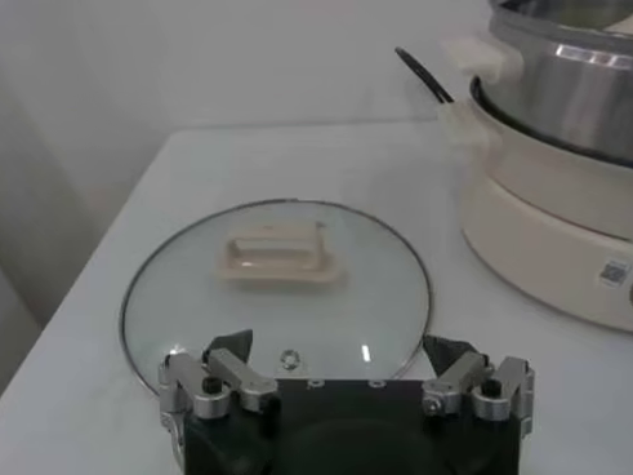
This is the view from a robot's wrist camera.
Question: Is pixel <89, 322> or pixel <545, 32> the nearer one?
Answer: pixel <545, 32>

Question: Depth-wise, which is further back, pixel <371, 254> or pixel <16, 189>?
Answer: pixel <16, 189>

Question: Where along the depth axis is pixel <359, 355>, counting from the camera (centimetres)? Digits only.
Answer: 33.6

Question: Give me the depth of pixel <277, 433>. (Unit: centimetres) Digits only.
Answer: 13.7

